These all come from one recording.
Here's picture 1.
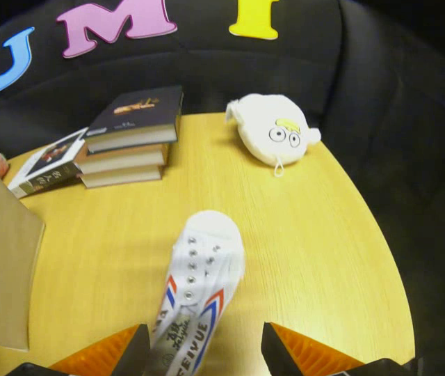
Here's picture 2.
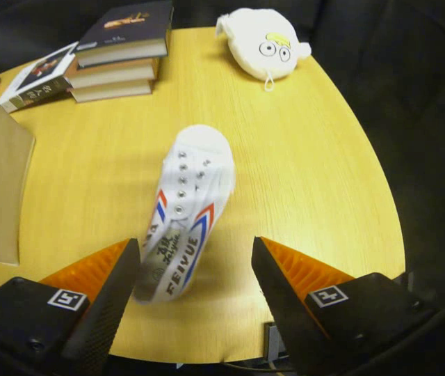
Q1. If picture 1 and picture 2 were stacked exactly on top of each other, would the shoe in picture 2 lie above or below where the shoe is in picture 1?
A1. above

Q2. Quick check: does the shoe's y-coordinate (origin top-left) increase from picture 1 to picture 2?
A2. no

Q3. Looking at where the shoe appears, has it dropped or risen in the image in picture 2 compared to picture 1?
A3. risen

